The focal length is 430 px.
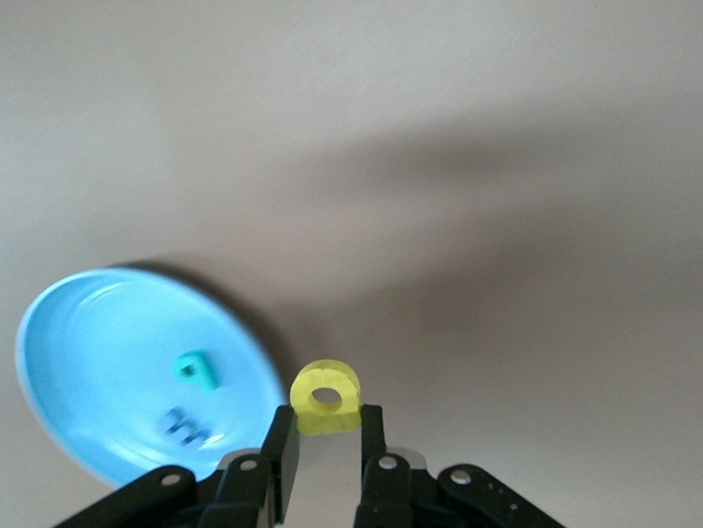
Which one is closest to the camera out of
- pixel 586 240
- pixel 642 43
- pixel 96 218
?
pixel 642 43

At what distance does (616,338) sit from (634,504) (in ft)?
0.435

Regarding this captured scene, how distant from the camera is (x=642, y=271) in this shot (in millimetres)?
232

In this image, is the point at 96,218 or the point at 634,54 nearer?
the point at 634,54

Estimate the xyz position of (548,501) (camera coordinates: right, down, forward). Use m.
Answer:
(0.138, 0.165, 0.301)

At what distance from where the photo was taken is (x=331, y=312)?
10.76 inches

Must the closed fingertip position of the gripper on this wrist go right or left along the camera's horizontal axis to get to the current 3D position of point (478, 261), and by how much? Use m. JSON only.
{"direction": "right", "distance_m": 0.082}

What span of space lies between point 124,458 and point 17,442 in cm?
11.9

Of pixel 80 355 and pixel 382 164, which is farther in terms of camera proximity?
pixel 80 355

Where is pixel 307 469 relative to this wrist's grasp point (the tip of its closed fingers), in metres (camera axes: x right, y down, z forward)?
(-0.027, 0.092, 0.162)

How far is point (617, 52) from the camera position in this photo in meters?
0.198

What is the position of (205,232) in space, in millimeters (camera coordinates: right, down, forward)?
(-93, -23, 267)

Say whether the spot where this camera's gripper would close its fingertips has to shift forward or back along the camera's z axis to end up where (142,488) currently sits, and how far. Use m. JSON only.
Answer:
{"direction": "back", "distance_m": 0.059}

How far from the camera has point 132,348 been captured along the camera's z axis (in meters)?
0.305

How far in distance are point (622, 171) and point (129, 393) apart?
357mm

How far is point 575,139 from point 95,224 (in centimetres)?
29.2

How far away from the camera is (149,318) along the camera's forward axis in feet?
0.963

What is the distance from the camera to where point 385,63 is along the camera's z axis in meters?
0.216

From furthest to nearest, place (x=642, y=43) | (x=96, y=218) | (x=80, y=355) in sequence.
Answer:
(x=80, y=355)
(x=96, y=218)
(x=642, y=43)

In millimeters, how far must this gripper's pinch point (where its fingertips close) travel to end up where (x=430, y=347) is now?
122

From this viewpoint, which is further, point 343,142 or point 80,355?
point 80,355

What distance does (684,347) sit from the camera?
244 millimetres

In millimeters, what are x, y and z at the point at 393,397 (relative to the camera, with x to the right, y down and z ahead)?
(26, 88, 289)

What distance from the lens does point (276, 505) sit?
0.125 metres

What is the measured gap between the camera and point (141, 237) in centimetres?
27.6

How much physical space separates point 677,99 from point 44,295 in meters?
0.372

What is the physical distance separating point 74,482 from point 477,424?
1.174 ft
